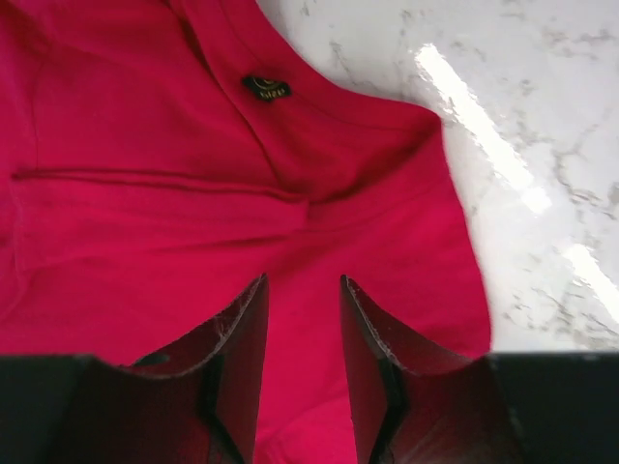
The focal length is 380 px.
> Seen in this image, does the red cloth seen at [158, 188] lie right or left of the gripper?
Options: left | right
left
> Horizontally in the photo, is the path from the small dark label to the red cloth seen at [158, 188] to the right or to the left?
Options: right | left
left
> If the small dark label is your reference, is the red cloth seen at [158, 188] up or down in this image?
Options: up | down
down
